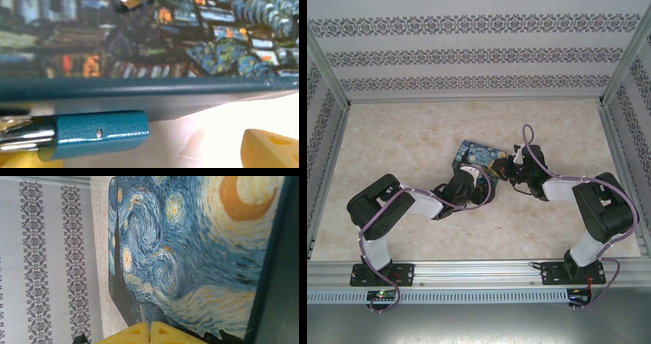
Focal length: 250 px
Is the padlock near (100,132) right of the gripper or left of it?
Left

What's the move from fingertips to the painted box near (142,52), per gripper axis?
Left by 0.1 in / up by 2.0 in / back by 1.0 in

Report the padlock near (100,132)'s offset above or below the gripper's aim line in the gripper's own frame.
Up by 1.0 in

